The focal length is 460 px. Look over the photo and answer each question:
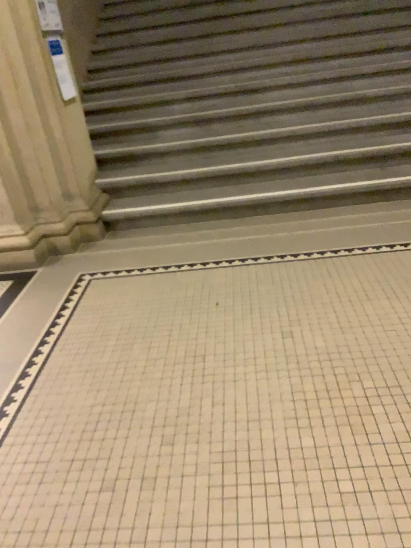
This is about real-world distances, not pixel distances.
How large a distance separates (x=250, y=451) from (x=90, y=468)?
0.55m

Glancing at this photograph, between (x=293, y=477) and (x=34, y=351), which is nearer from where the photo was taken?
(x=293, y=477)

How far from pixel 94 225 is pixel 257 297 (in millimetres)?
1586

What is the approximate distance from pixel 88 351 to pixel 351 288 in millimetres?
1351

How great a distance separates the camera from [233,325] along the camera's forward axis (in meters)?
2.24

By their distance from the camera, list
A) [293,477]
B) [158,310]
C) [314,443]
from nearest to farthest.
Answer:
[293,477]
[314,443]
[158,310]

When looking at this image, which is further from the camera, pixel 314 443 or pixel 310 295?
pixel 310 295

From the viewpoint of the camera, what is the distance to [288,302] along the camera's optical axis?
235 cm

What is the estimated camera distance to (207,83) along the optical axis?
441cm

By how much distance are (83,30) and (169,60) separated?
92 cm

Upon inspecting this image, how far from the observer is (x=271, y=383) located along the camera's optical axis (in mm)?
1837

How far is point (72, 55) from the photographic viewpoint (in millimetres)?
3617

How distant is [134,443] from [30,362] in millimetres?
796

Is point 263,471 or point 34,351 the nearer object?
point 263,471

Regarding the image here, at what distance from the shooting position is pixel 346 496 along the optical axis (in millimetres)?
1364

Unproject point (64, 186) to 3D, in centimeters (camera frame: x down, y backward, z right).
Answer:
(-58, -328, -100)

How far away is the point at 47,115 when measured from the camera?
3.10 m

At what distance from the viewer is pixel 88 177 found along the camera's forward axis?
11.4 feet

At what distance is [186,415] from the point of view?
5.72ft

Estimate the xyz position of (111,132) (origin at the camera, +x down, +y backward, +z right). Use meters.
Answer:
(-1.22, -4.15, -0.84)

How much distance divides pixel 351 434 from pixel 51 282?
6.69ft

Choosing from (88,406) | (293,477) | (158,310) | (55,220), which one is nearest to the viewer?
(293,477)

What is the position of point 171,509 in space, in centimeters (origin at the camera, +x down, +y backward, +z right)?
(74, -140, -10)
